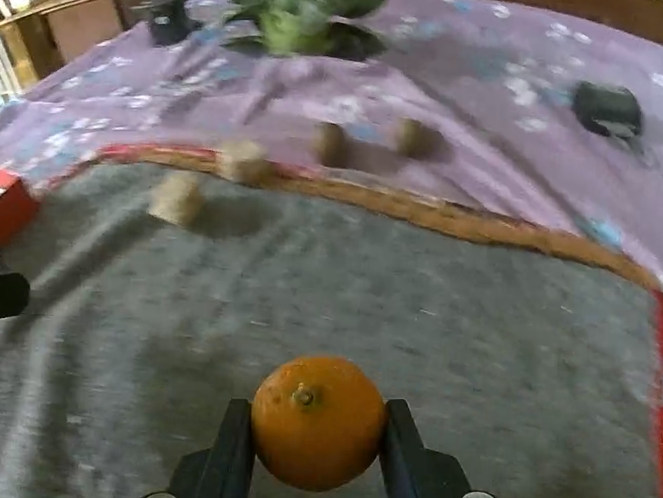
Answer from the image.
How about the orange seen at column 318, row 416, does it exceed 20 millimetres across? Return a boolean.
True

